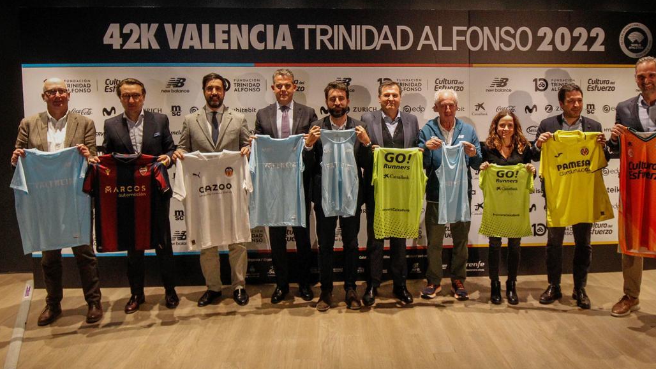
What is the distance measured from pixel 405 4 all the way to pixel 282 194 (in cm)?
276

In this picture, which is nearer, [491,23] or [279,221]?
[279,221]

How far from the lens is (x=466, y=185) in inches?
176

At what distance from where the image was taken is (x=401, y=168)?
4335 millimetres

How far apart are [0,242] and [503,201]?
18.5 feet

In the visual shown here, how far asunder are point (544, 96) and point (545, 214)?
4.34ft

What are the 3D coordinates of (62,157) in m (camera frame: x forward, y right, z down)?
(4.25, -2.22, -0.23)

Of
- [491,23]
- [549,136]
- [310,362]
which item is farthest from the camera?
[491,23]

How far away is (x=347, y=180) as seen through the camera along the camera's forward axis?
169 inches

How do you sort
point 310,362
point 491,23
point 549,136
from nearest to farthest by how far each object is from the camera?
point 310,362 < point 549,136 < point 491,23

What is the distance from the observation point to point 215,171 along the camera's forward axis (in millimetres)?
4474

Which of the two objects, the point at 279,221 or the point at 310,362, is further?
the point at 279,221

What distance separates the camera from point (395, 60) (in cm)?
531

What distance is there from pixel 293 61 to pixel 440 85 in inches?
63.3

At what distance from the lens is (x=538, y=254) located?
5.48 metres

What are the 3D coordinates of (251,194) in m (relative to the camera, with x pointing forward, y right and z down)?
(4.52, -0.69, 0.09)

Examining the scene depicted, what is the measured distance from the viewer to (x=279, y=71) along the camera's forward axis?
14.8 feet

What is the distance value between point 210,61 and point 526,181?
11.2 feet

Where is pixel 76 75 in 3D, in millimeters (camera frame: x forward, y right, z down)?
(5288, -2626, -1138)

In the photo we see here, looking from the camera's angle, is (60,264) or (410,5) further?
(410,5)

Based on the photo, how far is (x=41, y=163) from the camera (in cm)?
422

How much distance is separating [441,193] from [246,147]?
180 cm

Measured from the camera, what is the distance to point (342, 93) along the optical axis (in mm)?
4286
